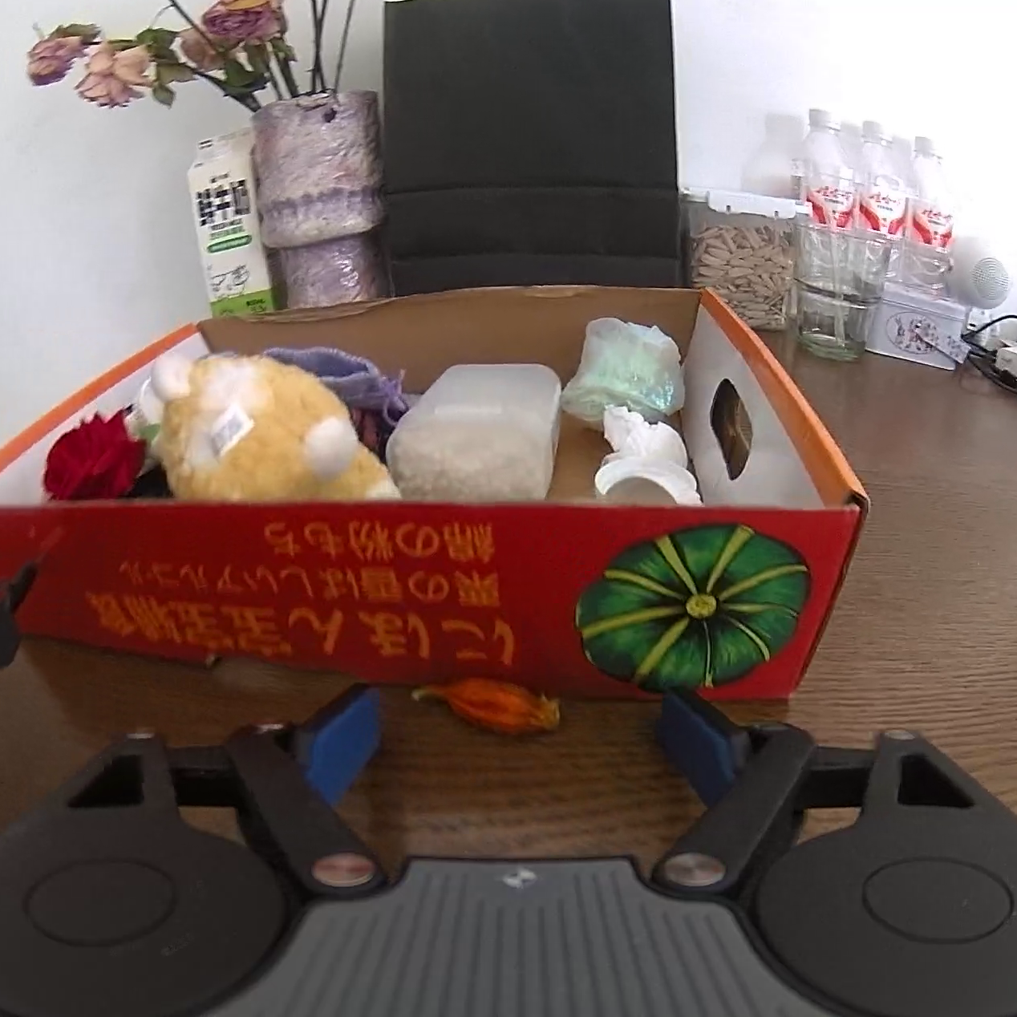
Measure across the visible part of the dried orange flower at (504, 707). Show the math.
Real span ≈ 4.0 cm
Edge pixels: (426, 686), (559, 722)
Span in the image = √((559 - 426)² + (722 - 686)²) = 138 px
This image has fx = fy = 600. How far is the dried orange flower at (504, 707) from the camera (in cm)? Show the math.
Depth = focal length · real span / span in the image = 600 · 4.0 / 138 = 17.4 cm
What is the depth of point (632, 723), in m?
0.168
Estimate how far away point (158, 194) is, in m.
0.554
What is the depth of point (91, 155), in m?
0.512
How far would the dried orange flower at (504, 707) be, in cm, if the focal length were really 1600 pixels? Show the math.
Depth = focal length · real span / span in the image = 1600 · 4.0 / 138 = 46.4 cm
